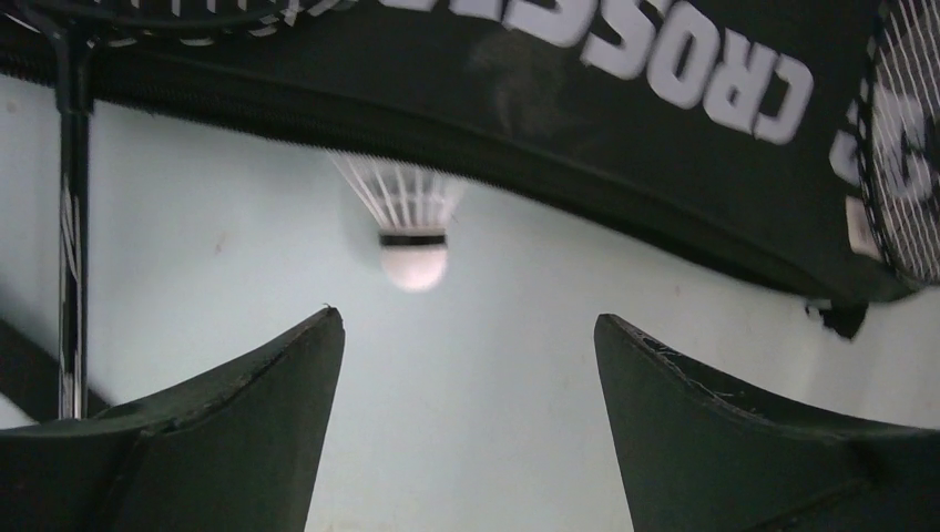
the bag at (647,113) left-right relation to gripper = Right
the shuttlecock horizontal side vs hand = Left
fingertip plane to the shuttlecock = 2.1 in
